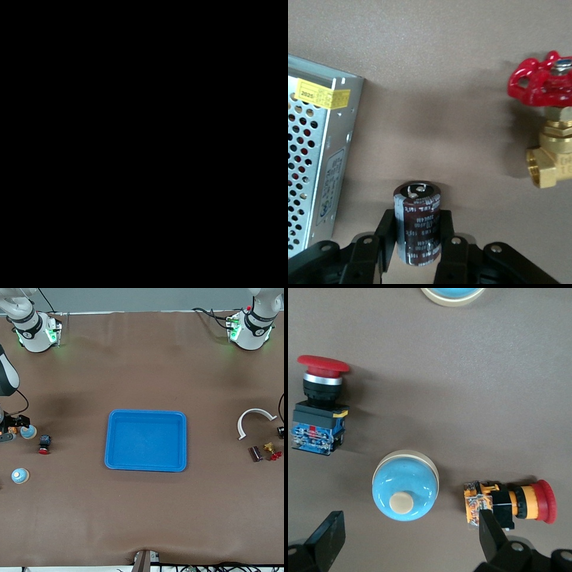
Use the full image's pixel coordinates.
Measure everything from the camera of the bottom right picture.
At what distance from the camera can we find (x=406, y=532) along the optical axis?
24.0 cm

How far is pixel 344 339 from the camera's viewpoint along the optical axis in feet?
0.641

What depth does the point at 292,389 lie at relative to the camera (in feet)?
0.676

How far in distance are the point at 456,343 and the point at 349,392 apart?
0.342 feet

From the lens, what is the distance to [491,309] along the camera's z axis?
0.189 metres

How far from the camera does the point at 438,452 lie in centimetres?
21.9

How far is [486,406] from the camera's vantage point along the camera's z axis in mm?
208

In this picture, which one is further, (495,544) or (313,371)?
(313,371)

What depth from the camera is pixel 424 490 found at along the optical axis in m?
0.194

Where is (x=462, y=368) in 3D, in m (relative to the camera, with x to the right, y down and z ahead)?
(0.029, -0.054, 0.200)

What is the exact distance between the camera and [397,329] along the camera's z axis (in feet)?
0.634

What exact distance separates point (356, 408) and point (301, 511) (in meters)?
0.128

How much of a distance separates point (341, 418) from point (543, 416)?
0.183 m

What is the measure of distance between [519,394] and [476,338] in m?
0.062

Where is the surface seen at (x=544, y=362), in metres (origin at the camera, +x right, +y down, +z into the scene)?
(0.099, -0.059, 0.199)

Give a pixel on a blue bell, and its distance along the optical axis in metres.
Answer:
(405, 486), 0.190 metres

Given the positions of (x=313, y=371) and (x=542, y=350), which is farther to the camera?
(x=542, y=350)

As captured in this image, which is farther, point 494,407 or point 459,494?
point 459,494
